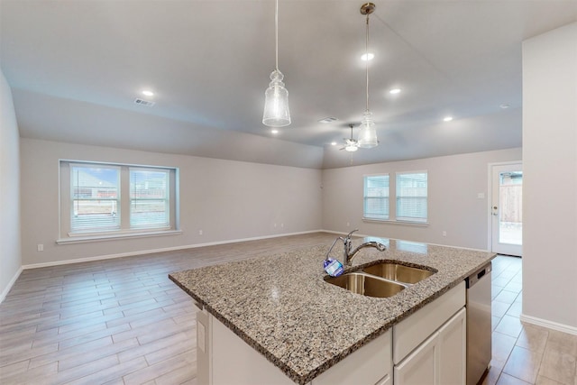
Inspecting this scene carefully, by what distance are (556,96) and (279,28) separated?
2.73m

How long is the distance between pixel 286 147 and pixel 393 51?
4.95 metres

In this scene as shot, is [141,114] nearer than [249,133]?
Yes

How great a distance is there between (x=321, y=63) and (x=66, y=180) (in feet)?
18.2

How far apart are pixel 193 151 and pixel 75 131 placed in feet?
7.48

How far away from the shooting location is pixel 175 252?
6.01 meters

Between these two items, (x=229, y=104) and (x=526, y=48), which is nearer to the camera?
(x=526, y=48)

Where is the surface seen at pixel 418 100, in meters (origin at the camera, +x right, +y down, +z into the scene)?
(2.10, -1.48, 4.16)

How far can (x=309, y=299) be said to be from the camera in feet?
3.85

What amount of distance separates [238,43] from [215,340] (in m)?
2.59

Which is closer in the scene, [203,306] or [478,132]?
[203,306]

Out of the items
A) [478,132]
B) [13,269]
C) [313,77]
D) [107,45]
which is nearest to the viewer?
[107,45]

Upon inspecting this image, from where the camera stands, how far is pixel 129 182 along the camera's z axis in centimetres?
598

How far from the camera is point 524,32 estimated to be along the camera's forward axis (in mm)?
2463

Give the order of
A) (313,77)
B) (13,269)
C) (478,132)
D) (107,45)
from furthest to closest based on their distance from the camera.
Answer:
1. (478,132)
2. (13,269)
3. (313,77)
4. (107,45)

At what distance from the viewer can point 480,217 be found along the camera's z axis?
5.98 metres

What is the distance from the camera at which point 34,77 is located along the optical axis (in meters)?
3.36

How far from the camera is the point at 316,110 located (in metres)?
4.57

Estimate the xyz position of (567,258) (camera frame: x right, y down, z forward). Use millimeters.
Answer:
(2621, 618, 2426)

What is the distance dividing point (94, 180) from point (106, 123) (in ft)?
4.96

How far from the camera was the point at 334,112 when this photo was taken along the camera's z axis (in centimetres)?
468

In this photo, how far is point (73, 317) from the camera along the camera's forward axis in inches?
113

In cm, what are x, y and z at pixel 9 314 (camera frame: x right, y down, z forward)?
(-315, 137, 291)
